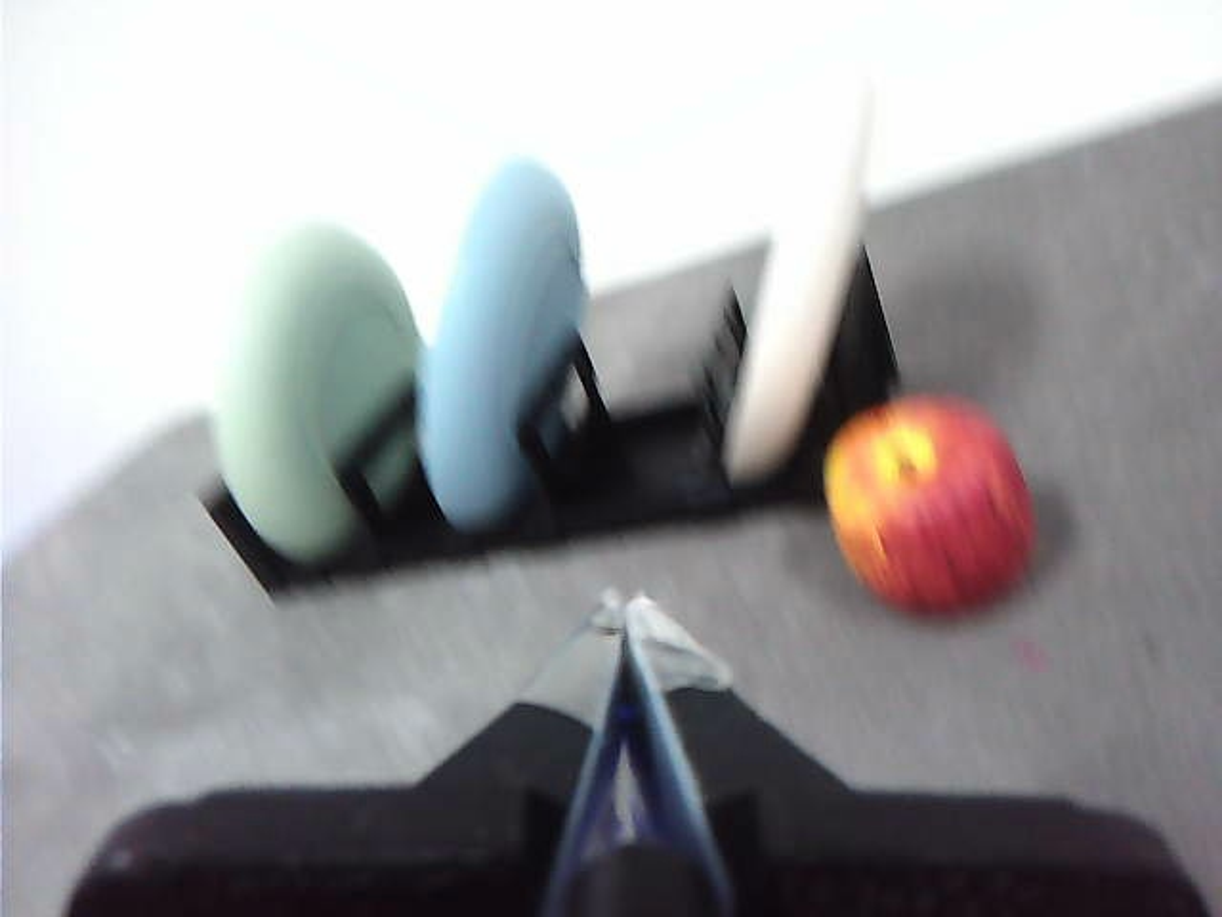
In this image, is the apple narrower than 6 in? Write 1 for yes and 0 for no.
1
Need depth of the apple from the camera.
roughly 12.6 in
